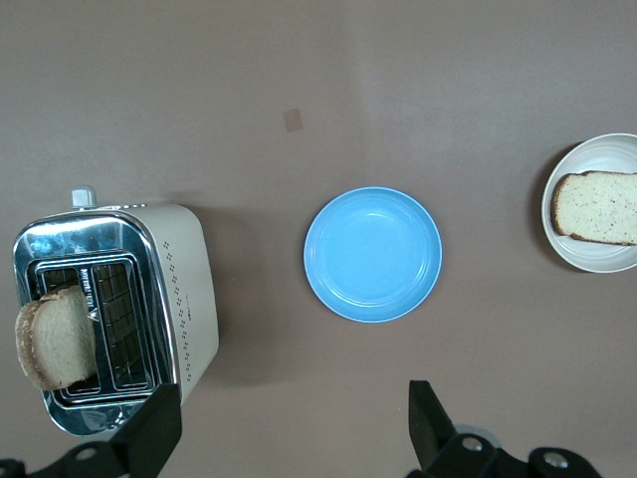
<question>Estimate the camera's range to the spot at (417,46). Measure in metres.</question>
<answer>0.54 m</answer>
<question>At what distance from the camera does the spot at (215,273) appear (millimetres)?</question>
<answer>583 mm</answer>
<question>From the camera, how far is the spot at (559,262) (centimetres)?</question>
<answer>58 cm</answer>
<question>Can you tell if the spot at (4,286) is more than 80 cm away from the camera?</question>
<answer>Nope</answer>
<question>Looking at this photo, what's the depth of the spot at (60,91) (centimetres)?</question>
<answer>55 cm</answer>
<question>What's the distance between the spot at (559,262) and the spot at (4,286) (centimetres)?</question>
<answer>85 cm</answer>
